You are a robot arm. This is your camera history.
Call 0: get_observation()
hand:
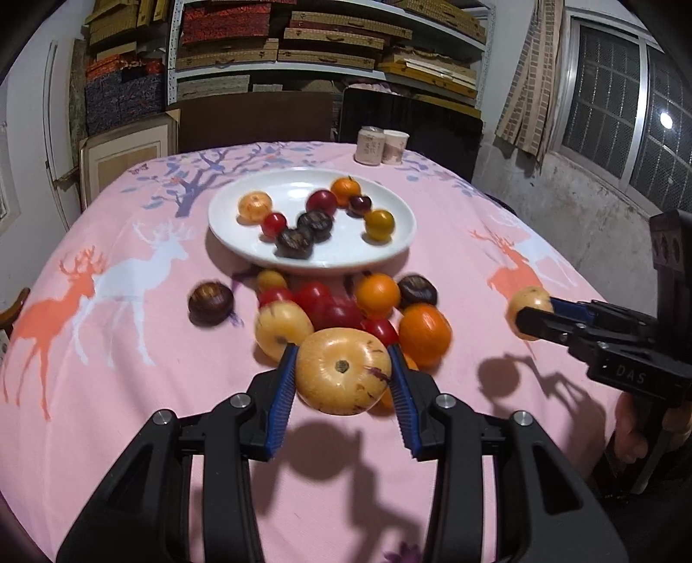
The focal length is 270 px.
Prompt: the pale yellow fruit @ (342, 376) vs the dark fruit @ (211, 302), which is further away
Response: The dark fruit

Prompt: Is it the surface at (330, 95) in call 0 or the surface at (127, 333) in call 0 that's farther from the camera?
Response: The surface at (330, 95) in call 0

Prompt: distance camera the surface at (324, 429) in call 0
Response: ~15.5 cm

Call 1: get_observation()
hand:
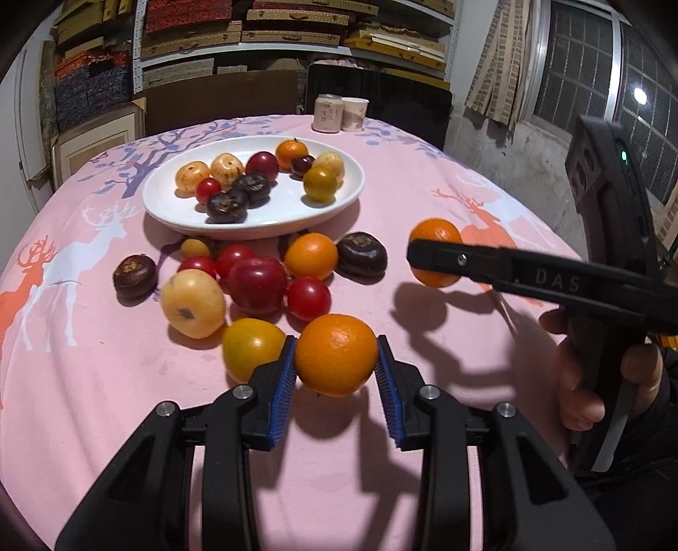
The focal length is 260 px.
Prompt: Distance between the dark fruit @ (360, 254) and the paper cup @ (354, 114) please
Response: ~49.8 cm

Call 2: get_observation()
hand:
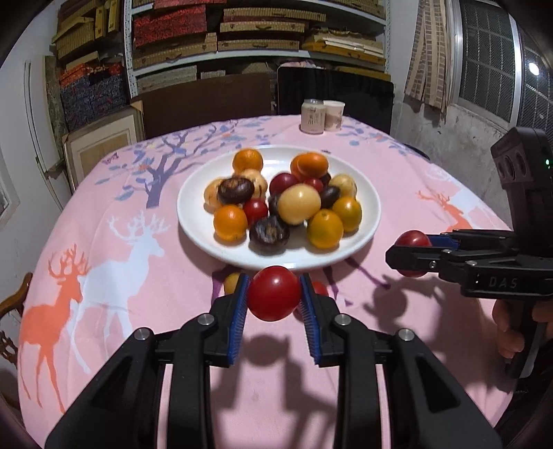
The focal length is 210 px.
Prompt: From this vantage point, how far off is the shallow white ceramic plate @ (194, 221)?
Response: ~23.2 cm

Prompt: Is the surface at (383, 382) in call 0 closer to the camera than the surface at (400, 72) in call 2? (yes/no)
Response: Yes

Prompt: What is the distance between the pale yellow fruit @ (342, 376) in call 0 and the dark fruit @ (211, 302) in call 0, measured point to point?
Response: ~14.9 cm

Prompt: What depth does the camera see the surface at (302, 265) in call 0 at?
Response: ~22.3 cm

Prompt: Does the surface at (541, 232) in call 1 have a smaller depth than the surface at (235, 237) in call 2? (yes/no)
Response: No

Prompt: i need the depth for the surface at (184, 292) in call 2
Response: ~18.8 cm

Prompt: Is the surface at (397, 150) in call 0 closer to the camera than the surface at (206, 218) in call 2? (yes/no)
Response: No

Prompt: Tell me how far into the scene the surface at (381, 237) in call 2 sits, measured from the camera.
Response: ~24.4 cm

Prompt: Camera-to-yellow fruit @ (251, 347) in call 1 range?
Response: ~11.7 cm

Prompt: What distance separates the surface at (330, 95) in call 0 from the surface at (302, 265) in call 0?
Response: ~137.9 cm

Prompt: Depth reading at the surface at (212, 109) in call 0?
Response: ~102.0 cm

